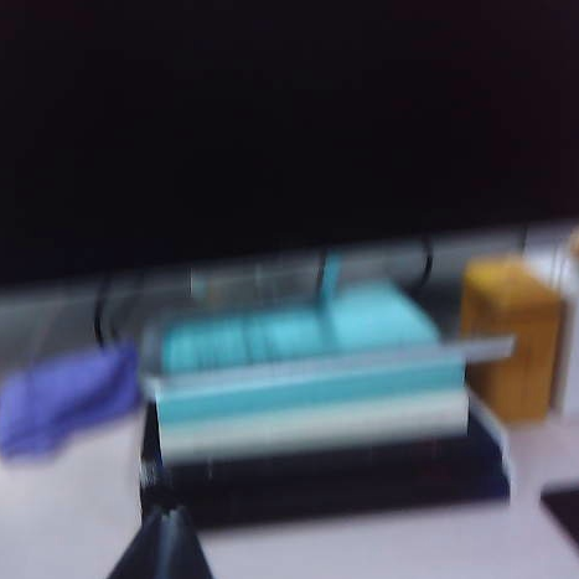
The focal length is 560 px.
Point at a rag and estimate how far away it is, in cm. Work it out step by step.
Pixel: (62, 397)
Opposite edges: (50, 360), (79, 433)
Apparent size = √((79 - 50)² + (433 - 360)²) = 79 px
True size ≈ 9.0 cm
Distance from the camera = focal length · true size / apparent size = 560 · 9.0 / 79 = 63.8 cm
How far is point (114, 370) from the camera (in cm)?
59.6
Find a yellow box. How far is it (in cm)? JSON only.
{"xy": [511, 336], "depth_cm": 47.6}
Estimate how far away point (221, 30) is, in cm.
41.1
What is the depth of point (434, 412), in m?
0.453
